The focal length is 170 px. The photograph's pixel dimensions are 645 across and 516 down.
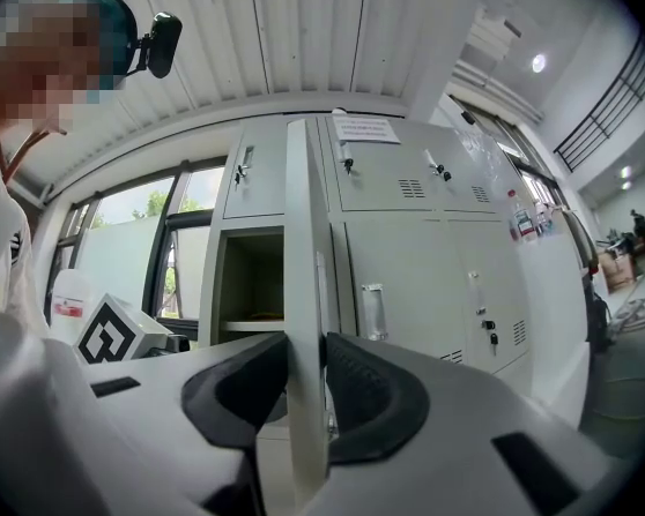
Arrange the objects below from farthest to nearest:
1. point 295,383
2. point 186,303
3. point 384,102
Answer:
1. point 384,102
2. point 186,303
3. point 295,383

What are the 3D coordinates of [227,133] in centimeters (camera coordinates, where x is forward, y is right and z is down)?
(115.2, -79.6, -106.1)

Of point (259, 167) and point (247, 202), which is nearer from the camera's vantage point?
point (247, 202)

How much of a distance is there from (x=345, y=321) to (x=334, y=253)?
0.138m

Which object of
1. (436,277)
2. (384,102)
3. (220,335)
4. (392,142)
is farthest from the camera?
(384,102)

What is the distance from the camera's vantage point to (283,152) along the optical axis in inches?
17.88

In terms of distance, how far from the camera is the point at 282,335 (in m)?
0.104

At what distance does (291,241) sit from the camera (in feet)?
0.376

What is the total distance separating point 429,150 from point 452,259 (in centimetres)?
40.0

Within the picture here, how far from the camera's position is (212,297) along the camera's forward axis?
1.051 feet

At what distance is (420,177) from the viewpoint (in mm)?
457

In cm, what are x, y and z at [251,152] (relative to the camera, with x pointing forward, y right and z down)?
(45.0, -21.1, -31.8)

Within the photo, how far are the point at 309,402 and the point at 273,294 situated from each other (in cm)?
68.6

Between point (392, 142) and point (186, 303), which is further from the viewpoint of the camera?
point (186, 303)

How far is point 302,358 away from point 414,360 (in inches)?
2.61

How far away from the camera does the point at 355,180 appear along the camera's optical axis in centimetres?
43.3

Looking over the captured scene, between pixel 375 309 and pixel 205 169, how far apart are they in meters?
1.872

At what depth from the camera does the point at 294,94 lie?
44.74 inches

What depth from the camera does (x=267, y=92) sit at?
43.79 inches

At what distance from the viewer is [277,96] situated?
1114mm

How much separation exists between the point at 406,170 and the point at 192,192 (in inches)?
67.14

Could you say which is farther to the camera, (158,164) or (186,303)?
(158,164)

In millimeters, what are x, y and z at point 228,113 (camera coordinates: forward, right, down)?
(1062, -765, -1202)
